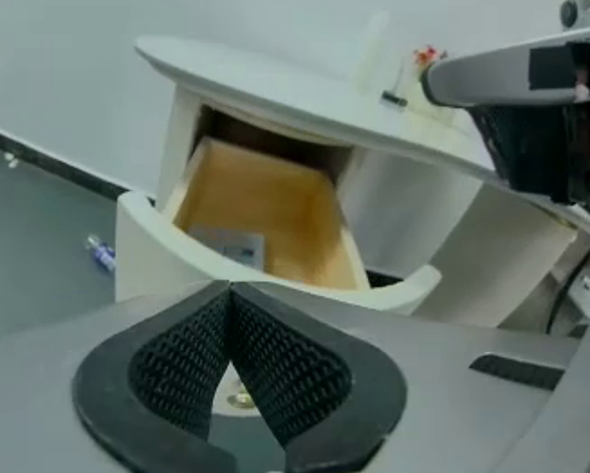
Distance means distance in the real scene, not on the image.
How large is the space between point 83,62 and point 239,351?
108.2 centimetres

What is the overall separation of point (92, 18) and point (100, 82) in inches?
9.20

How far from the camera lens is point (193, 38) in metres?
0.632

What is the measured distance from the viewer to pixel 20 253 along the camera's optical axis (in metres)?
0.666

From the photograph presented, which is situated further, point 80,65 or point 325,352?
point 80,65

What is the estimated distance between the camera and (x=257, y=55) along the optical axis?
64.5 cm

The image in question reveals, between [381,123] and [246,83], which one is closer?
[246,83]

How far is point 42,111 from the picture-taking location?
2.388 feet

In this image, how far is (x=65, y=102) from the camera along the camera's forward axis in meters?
0.716

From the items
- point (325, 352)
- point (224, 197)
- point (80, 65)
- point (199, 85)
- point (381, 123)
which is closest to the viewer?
point (325, 352)

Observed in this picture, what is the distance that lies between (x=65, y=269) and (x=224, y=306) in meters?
0.962

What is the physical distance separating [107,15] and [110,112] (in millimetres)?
359

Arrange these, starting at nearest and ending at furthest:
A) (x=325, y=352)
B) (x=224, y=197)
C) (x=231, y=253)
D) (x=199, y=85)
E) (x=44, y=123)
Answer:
1. (x=325, y=352)
2. (x=199, y=85)
3. (x=231, y=253)
4. (x=224, y=197)
5. (x=44, y=123)

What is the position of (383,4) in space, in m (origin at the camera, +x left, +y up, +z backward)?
(-0.302, 0.634, -0.611)

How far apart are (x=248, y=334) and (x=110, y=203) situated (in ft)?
3.830

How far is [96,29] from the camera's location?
0.565 metres

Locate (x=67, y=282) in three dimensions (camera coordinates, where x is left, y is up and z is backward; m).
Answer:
(0.710, -0.203, -0.722)

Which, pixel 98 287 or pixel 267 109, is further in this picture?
pixel 98 287

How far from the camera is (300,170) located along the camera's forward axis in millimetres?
448

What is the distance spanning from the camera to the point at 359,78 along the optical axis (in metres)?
0.634

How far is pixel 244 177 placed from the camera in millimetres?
447

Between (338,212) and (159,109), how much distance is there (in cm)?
74.0

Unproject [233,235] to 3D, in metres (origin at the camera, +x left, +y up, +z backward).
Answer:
(0.087, -0.001, -0.392)
